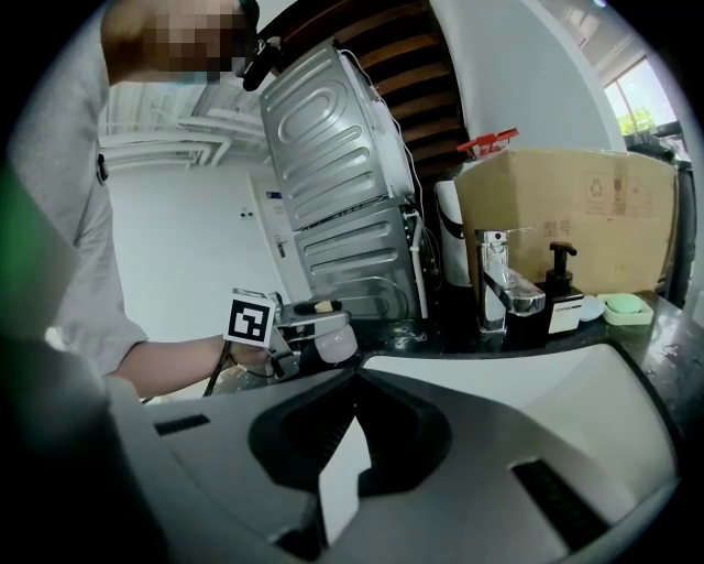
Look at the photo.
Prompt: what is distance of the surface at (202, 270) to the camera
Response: 137.8 centimetres

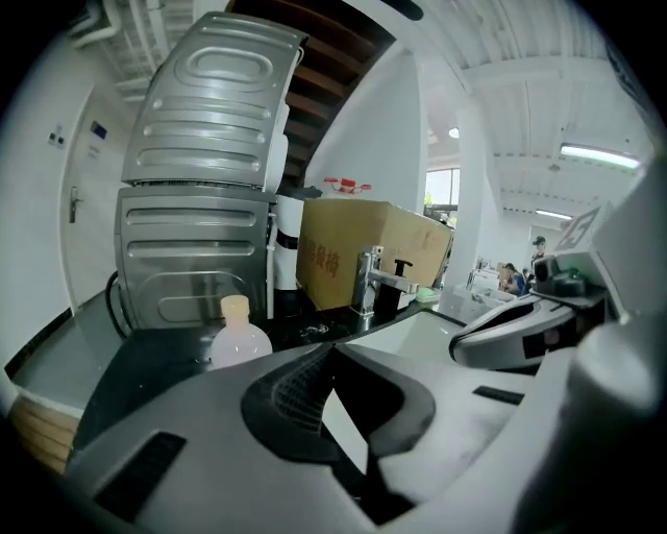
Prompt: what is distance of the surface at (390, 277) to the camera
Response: 30.5 centimetres

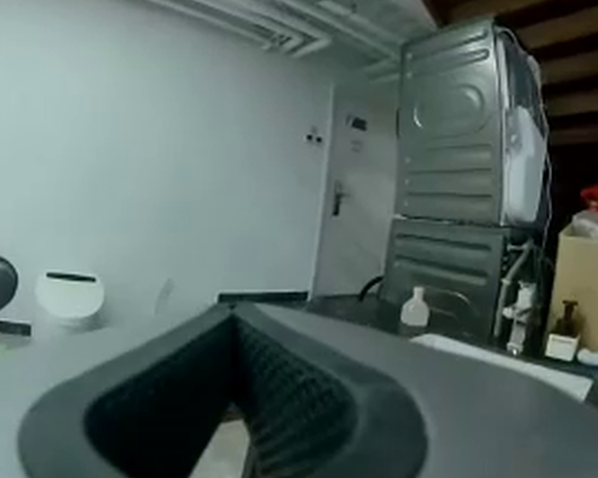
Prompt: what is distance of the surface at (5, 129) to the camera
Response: 153.3 centimetres

